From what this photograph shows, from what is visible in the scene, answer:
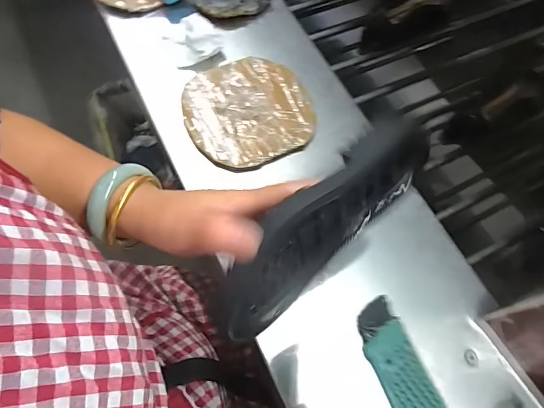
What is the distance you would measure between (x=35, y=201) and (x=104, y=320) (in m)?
0.086

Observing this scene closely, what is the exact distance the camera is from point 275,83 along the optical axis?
48.7 centimetres

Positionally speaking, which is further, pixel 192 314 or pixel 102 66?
pixel 102 66

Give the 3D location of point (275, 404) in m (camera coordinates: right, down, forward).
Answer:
(0.004, 0.243, 0.470)

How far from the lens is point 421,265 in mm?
440

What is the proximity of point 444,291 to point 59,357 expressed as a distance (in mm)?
376

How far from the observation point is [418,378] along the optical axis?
21.4cm

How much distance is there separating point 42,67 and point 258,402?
1.767 meters

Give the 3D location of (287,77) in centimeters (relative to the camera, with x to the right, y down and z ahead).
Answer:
(1.9, -15.9, 48.6)

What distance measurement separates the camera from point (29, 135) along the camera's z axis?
0.334 m

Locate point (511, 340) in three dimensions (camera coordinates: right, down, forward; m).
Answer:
(0.227, 0.129, 0.366)

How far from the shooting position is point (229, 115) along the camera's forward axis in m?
0.455

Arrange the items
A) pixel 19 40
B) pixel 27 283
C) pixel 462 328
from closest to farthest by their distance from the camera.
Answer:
pixel 27 283, pixel 462 328, pixel 19 40

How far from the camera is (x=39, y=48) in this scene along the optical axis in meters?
1.645

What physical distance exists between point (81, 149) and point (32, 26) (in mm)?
1648

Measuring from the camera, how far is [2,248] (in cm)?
19.8

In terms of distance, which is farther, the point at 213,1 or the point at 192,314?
the point at 213,1

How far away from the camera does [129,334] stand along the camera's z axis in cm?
24.7

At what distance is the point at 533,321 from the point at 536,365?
2.02 inches

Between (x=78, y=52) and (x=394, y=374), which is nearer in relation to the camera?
(x=394, y=374)

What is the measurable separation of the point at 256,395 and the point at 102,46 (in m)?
1.610

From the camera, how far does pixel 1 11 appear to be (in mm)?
1557

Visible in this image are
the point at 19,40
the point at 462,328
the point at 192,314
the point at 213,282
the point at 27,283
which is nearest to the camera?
the point at 27,283
